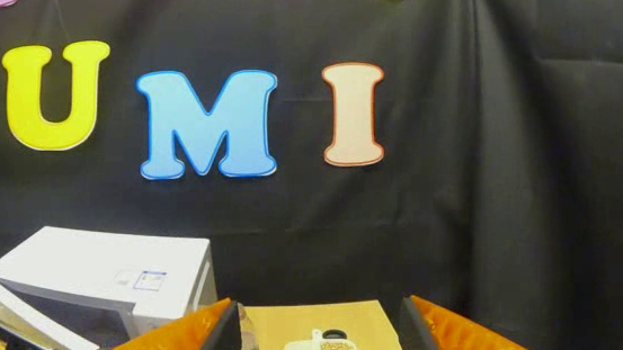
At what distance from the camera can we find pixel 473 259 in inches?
33.41

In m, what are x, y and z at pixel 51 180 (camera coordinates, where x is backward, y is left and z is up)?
(-0.750, 0.659, -0.026)

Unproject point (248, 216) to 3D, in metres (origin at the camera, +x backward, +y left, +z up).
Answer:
(-0.867, 0.153, -0.116)

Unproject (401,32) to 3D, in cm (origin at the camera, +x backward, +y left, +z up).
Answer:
(-87.1, -23.8, 42.8)

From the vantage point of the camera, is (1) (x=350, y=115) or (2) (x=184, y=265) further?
(1) (x=350, y=115)

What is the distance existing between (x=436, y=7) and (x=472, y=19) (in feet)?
0.381

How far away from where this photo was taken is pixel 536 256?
0.704 metres

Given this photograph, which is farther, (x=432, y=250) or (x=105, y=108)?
(x=432, y=250)

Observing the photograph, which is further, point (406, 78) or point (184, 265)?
point (406, 78)

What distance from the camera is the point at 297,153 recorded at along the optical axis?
0.867 m

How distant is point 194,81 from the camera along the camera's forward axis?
0.791 metres

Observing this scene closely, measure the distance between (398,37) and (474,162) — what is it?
0.425 m

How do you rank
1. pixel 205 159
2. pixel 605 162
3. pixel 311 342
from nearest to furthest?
1. pixel 605 162
2. pixel 311 342
3. pixel 205 159

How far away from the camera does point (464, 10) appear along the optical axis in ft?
2.882

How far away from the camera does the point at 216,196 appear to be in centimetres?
84.6

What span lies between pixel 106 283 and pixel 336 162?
603mm

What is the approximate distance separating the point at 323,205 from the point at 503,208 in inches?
17.45

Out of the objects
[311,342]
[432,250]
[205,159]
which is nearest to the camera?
[311,342]

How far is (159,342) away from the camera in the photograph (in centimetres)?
10.5

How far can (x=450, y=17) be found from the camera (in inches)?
34.77

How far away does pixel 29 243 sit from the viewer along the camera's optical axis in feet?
1.881

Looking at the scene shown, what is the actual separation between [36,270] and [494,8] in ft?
4.154

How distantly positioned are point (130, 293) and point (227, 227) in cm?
39.1
